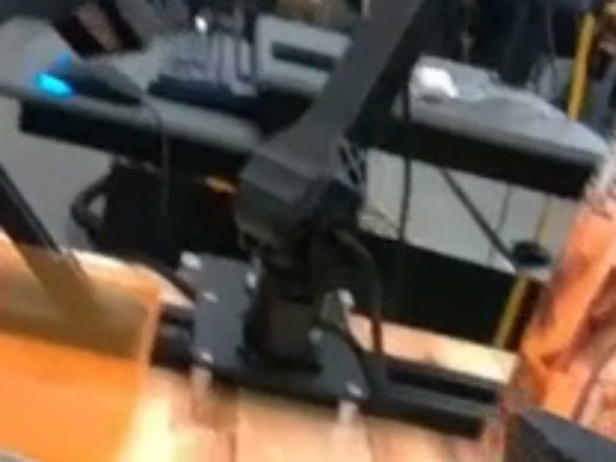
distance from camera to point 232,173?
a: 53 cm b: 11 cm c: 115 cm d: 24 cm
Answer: c: 115 cm
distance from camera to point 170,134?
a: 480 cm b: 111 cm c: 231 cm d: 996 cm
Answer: b: 111 cm
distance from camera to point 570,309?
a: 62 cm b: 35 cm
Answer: a: 62 cm
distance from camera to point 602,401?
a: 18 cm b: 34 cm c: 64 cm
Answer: c: 64 cm
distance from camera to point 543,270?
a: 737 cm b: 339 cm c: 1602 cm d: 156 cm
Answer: d: 156 cm
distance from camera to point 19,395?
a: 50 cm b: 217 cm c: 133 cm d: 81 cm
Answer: a: 50 cm
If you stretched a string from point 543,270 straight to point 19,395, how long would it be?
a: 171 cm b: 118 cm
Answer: b: 118 cm
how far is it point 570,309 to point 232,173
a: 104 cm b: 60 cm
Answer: b: 60 cm
